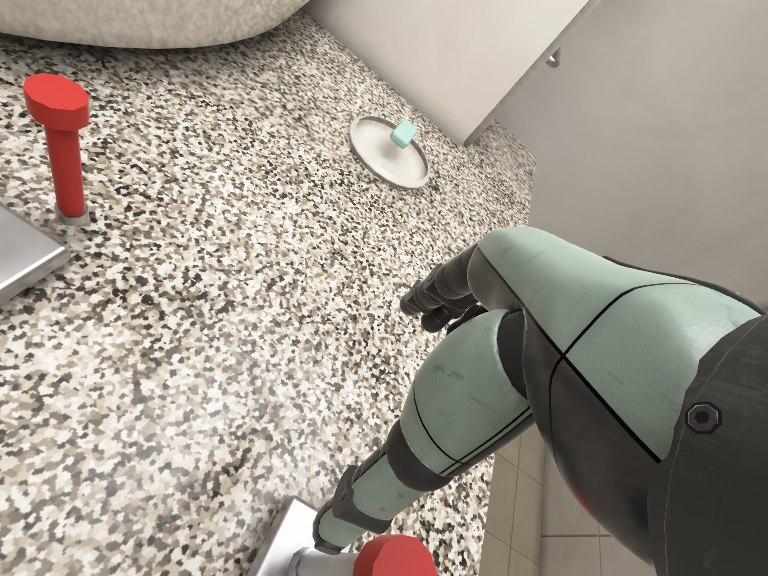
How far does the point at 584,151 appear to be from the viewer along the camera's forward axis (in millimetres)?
1190

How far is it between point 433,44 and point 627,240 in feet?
3.484

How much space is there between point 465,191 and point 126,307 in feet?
1.836

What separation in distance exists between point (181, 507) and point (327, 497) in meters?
0.108

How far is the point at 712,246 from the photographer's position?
1.246 meters

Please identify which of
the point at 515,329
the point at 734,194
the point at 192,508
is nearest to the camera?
the point at 515,329

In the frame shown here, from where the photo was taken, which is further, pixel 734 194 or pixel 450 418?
pixel 734 194

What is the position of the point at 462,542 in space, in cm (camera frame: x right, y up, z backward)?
(7.4, -23.8, -34.9)

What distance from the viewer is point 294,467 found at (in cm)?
30.4

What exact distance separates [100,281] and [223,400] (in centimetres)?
13.6

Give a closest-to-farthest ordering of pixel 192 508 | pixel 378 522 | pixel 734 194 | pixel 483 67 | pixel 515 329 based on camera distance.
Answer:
pixel 515 329 → pixel 378 522 → pixel 192 508 → pixel 483 67 → pixel 734 194

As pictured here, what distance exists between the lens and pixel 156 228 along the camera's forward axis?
13.44 inches

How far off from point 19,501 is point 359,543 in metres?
0.226

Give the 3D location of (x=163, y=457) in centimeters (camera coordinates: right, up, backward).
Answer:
(-15.5, -11.9, -26.3)

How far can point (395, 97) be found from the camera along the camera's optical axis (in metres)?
0.720

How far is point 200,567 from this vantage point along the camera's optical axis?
0.245 m

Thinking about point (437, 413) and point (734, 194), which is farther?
point (734, 194)

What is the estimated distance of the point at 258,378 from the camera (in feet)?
1.063

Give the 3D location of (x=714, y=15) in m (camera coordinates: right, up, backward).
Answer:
(0.799, 0.658, -0.901)

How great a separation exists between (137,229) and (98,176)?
62 millimetres

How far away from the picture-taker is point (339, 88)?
62.8cm

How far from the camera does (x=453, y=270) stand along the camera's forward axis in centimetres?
15.7

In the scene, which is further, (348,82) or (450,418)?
(348,82)
